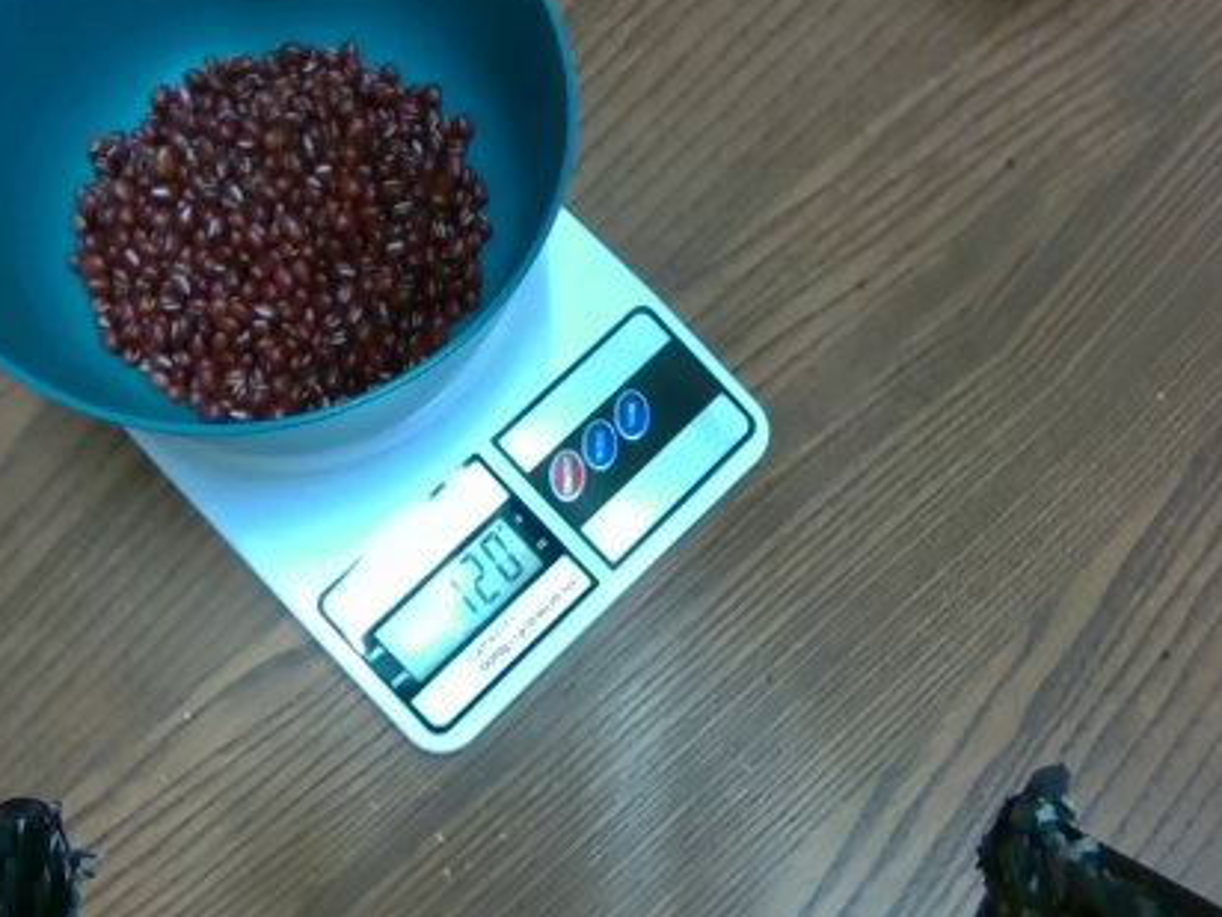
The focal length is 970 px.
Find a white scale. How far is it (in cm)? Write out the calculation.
Position in the image: (455, 538)
Edges: (286, 603), (635, 277)
Span in pixels = sqrt((635 - 286)**2 + (603 - 277)**2) = 478 px
Actual span ~ 15.1 cm
Distance from the camera = focal length * actual span / span in pixels = 970 * 15.1 / 478 = 30.6 cm
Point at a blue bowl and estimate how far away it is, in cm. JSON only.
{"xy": [34, 66], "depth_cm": 26.7}
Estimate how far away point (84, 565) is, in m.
0.311
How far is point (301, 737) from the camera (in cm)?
30.2
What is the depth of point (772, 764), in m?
0.304
